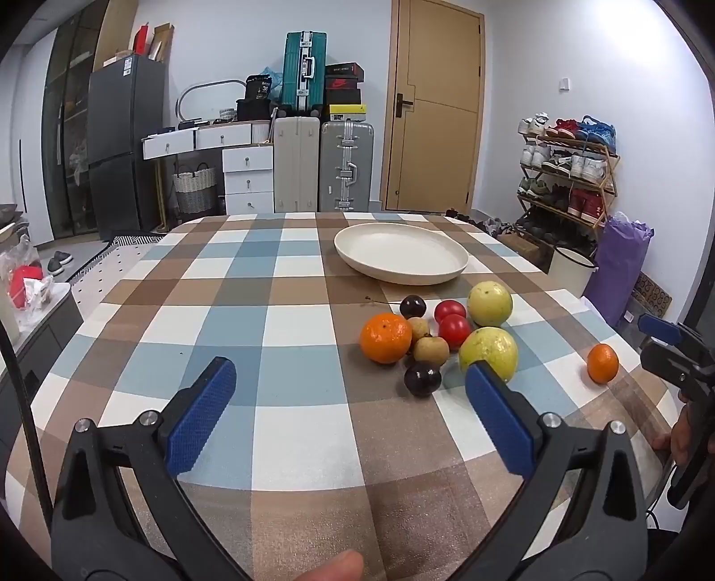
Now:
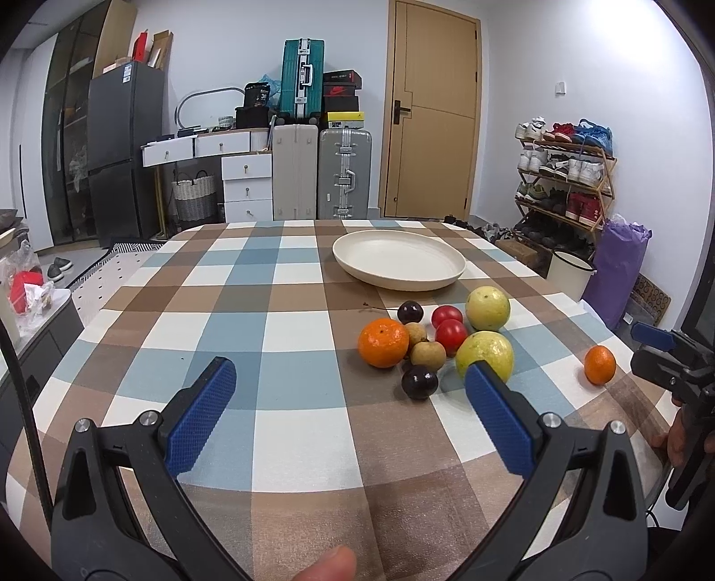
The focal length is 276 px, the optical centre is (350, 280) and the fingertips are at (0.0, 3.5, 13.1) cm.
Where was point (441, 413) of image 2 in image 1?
[444, 410]
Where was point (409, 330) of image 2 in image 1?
[412, 325]
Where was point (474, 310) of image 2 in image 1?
[475, 306]
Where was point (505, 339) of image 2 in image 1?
[508, 335]
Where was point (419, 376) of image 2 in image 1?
[422, 372]
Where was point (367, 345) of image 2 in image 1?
[369, 340]
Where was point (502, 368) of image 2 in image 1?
[505, 366]
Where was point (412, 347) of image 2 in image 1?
[415, 342]
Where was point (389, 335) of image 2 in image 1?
[392, 331]
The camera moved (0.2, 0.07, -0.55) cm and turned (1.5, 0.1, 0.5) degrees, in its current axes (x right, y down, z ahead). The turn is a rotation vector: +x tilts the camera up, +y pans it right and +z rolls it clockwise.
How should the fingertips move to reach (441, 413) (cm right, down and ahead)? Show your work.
Match in image 1: (444, 410)
Lens distortion: too large to triangulate
Estimated depth ≈ 22.7 cm
Right of the camera ≈ 8.6 cm
Down from the camera ≈ 12.4 cm
From the fingertips = (right, down, depth) - fingertips = (8.6, 12.4, 22.7) - (0.0, 3.5, 13.1) = (8.6, 8.9, 9.6) cm
Would the fingertips close on that exact spot? no
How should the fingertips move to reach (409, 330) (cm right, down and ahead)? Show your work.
Match in image 1: (412, 325)
Lens distortion: small
Without the rotation = (412, 325) rotated by (-1.5, -0.1, -0.5) degrees = (412, 332)
Disparity in x = 412 - 409 = 3 px, too small to triangulate
Estimated depth ≈ 29.7 cm
Right of the camera ≈ 6.5 cm
Down from the camera ≈ 5.5 cm
From the fingertips = (right, down, depth) - fingertips = (6.5, 5.5, 29.7) - (0.0, 3.5, 13.1) = (6.5, 2.0, 16.6) cm
Would the fingertips close on that exact spot? no
